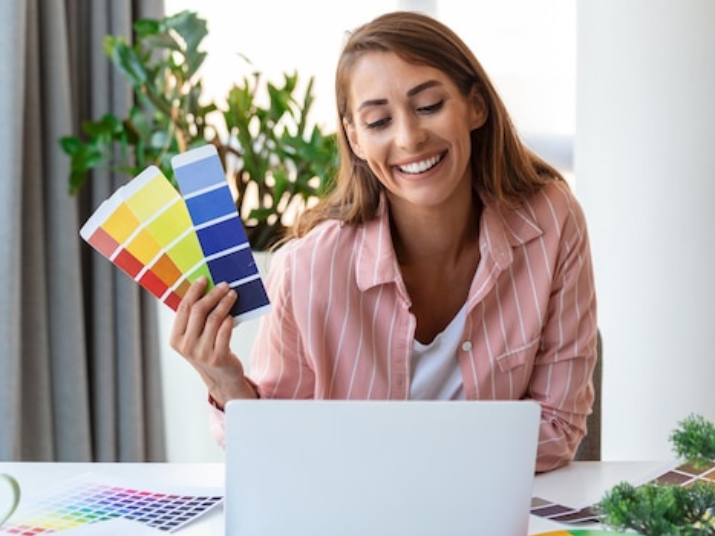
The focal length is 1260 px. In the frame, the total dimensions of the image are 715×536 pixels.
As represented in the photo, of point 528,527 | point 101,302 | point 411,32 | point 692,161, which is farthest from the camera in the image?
point 101,302

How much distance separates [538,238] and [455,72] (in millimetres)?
272

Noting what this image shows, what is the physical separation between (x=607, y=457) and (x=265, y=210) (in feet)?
3.19

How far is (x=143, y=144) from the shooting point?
3006mm

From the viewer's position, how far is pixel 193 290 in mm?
1511

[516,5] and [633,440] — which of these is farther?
[516,5]

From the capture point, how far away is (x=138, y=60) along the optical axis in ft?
9.57

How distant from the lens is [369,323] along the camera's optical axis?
1836 mm

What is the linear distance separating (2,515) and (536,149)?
2.43 meters

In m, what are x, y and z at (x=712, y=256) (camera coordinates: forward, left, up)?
(2.73, -0.77, 0.03)

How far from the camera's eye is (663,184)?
9.01 ft

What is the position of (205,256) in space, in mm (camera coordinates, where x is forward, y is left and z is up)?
(1439, 172, 13)

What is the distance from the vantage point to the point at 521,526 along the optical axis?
127 centimetres

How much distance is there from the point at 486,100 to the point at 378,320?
367 millimetres

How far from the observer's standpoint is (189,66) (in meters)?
2.92

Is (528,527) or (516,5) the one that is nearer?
(528,527)

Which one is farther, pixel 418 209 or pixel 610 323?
pixel 610 323

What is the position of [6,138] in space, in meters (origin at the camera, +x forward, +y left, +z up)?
(2.89, 0.79, 0.29)

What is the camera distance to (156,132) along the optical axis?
3.01 meters

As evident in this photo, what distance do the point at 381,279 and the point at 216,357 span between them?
0.31 m

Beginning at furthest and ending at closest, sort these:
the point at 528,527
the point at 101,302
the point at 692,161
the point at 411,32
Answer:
the point at 101,302, the point at 692,161, the point at 411,32, the point at 528,527

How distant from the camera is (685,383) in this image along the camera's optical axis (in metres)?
2.78

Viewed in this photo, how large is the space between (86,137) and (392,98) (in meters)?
1.66
